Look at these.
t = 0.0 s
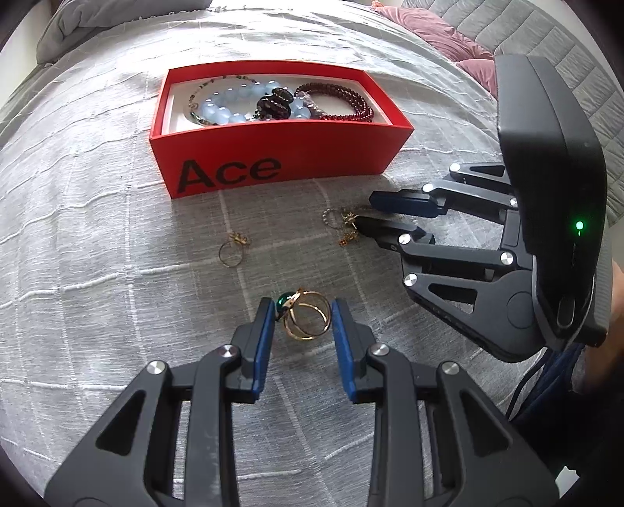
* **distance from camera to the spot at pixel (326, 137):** 5.5in
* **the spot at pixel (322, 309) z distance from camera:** 5.6in
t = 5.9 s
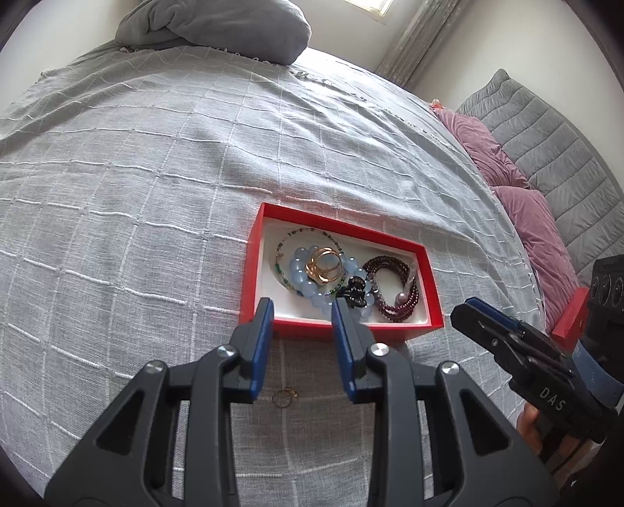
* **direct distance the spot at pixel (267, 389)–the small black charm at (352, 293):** 4.0in
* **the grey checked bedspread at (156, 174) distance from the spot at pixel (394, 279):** 10.9in
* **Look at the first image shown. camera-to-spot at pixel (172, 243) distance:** 5.4in
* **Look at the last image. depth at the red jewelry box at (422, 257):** 9.2in
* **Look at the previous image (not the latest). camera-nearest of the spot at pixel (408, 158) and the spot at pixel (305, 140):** the spot at pixel (305, 140)
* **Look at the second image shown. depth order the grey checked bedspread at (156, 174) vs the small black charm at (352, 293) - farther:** the grey checked bedspread
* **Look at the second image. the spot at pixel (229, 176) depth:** 10.2in
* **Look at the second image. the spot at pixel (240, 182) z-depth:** 10.1in
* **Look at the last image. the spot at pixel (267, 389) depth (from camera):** 6.3in
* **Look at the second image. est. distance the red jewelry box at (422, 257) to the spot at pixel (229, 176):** 9.2in
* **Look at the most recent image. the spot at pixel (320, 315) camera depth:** 6.7in
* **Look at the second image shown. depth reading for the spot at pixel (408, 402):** 2.1in
